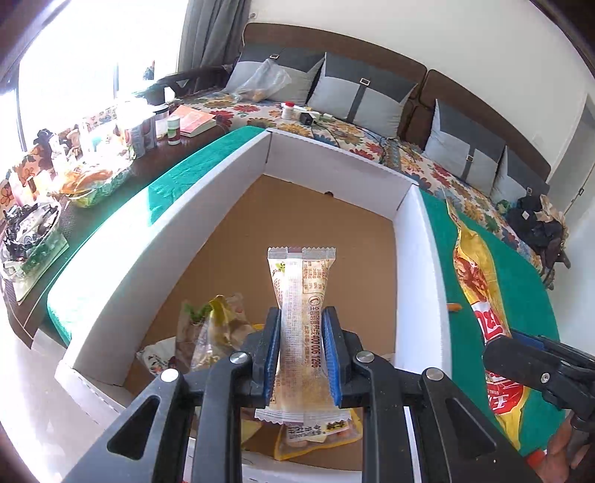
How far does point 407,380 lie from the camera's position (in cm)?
6.9

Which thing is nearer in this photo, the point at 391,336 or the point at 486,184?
the point at 391,336

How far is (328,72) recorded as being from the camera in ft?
3.387

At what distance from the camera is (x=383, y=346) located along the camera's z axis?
270mm

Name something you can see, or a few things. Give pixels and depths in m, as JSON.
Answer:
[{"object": "white-walled cardboard box", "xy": [334, 178], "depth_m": 0.426}, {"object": "slim pale snack packet", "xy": [301, 316], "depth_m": 0.114}]

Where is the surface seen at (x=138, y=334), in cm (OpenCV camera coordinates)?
(-17.2, 8.4, 18.7)

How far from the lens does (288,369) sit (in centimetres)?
10.4

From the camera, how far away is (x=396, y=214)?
1.446 ft

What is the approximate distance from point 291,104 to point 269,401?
1126mm

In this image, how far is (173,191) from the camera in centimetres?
36.8

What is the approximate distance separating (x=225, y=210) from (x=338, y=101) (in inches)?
45.15

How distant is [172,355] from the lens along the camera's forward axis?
0.592 ft

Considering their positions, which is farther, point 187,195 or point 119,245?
point 119,245

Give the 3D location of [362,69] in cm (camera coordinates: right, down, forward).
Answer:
(35.4, -107.6, 96.8)

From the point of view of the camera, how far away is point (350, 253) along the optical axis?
14.33 inches

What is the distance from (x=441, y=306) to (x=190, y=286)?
29.4 centimetres

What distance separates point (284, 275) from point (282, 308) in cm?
2.2

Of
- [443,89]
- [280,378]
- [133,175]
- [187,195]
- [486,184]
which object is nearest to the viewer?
[280,378]
